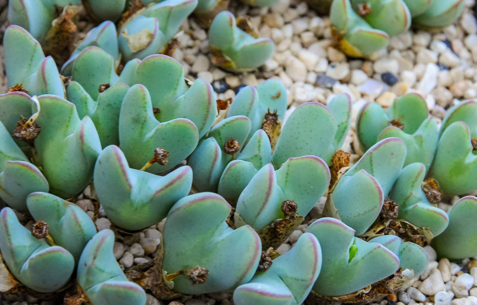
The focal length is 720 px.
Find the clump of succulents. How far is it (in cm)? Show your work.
Position in the image: (237, 44)
Edge pixels: (210, 25), (264, 62)
Apparent span = sqrt((264 - 210)^2 + (62 - 25)^2) = 65 px
True span ≈ 2.1 cm
Depth = focal length * true span / apparent span = 720 * 2.1 / 65 = 23.3 cm
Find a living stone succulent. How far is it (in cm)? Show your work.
Position in the image: (31, 68)
Edge pixels: (5, 30), (60, 97)
Apparent span = sqrt((60 - 5)^2 + (97 - 30)^2) = 87 px
True span ≈ 2.3 cm
Depth = focal length * true span / apparent span = 720 * 2.3 / 87 = 19.0 cm
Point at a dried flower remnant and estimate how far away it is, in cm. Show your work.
Position in the image: (191, 275)
Edge pixels: (164, 276), (208, 274)
Apparent span = sqrt((208 - 164)^2 + (276 - 274)^2) = 44 px
True span ≈ 1.0 cm
Depth = focal length * true span / apparent span = 720 * 1.0 / 44 = 16.4 cm
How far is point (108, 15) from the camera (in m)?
0.22
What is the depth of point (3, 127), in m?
0.18
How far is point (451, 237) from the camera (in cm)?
19.7
